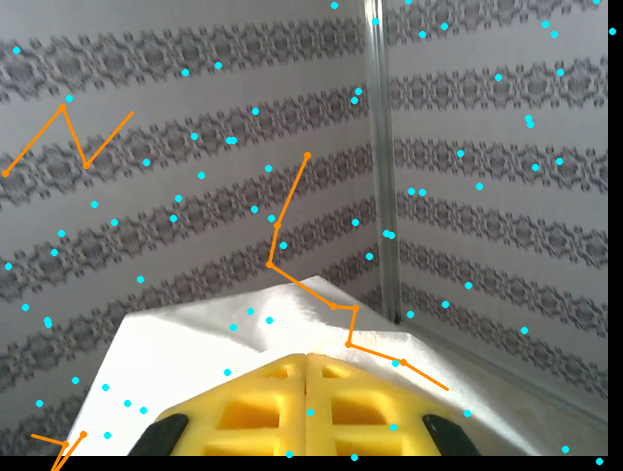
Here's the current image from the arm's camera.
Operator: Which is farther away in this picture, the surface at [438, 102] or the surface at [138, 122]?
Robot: surface at [438, 102]
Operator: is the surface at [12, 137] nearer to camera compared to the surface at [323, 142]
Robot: Yes
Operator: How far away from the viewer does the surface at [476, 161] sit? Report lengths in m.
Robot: 0.748
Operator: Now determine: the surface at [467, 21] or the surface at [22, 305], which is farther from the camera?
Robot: surface at [467, 21]
